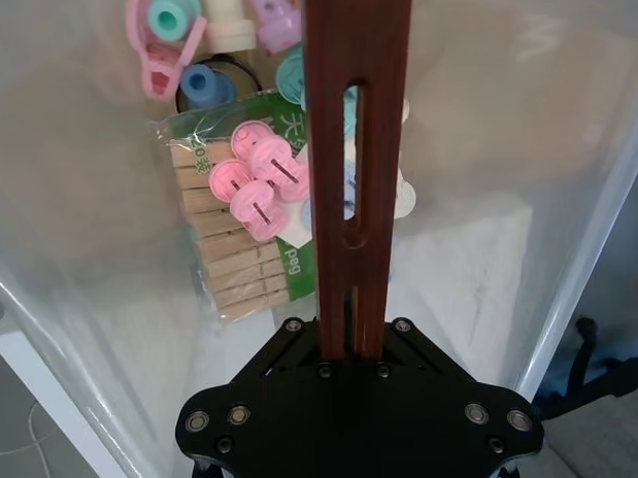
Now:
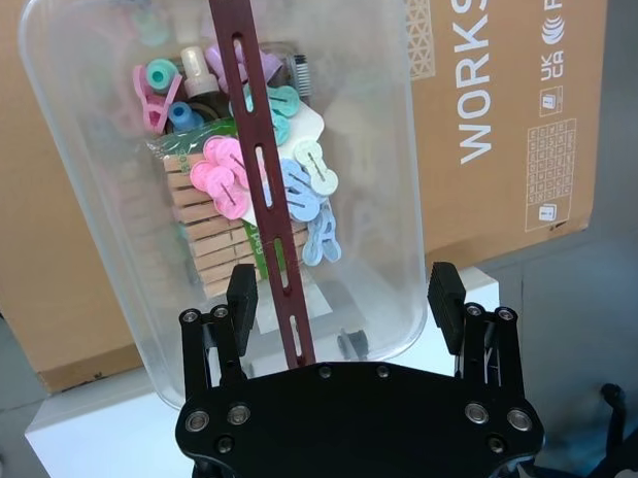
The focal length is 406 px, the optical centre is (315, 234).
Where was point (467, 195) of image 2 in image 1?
[517, 102]
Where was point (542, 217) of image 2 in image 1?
[594, 139]
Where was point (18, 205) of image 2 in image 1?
out of view
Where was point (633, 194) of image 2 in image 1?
out of view
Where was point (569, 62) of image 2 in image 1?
out of view
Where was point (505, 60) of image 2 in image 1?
out of view
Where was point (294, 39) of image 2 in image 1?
out of view
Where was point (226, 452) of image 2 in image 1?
on the gripper
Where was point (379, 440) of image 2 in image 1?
on the gripper
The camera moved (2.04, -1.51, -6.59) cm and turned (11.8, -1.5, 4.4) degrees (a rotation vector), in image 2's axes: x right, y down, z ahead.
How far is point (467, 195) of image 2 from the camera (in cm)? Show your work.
In image 1: (517, 102)
Lens distortion: small
Corrected for the turn = (517, 102) rotated by (-11.8, 1.5, -4.4) degrees = (513, 174)
Shift in x = 513 - 467 = 46 px
Pixels from centre = 513 - 315 = 198 px
Depth = (focal length · move right - pixels from centre · move ahead) / shift = (406 · 2.04 - 198 · (-6.59)) / 46 = (828.24 - (-1304.82)) / 46 = 2133.06 / 46 = 46.4 cm
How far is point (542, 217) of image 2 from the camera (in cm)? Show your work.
In image 1: (594, 139)
Lens distortion: small
Corrected for the turn = (594, 139) rotated by (-11.8, 1.5, -4.4) degrees = (596, 202)
Shift in x = 596 - 542 = 54 px
Pixels from centre = 596 - 315 = 281 px
Depth = (focal length · move right - pixels from centre · move ahead) / shift = (406 · 2.04 - 281 · (-6.59)) / 54 = (828.24 - (-1851.79)) / 54 = 2680.03 / 54 = 49.6 cm
